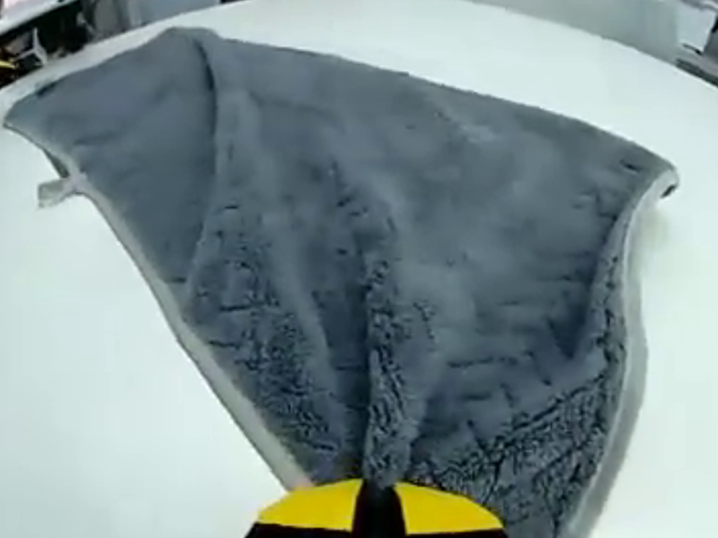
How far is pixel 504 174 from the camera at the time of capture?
0.240 metres

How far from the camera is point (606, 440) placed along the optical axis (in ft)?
0.398

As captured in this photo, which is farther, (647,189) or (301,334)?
(647,189)

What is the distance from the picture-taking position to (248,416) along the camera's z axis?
13.9cm

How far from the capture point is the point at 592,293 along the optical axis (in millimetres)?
166

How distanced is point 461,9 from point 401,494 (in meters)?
0.903

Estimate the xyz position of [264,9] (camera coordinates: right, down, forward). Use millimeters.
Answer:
(-199, -535, 757)

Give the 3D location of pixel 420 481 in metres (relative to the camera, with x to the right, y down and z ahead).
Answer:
(0.018, 0.063, 0.115)

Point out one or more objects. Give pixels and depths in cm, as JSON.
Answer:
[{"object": "grey towel", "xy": [397, 262], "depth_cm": 18.3}]

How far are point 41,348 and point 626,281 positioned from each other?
27.4cm

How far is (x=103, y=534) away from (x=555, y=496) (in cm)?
14.6

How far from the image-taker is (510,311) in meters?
0.163

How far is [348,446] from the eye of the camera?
130 mm

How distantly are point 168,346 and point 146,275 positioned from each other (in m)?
0.048

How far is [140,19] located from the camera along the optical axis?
90.19 inches

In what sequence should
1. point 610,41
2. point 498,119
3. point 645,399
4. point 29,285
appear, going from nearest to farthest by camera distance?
point 645,399
point 29,285
point 498,119
point 610,41

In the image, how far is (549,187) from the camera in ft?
0.753

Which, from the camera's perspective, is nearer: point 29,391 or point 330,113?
point 29,391
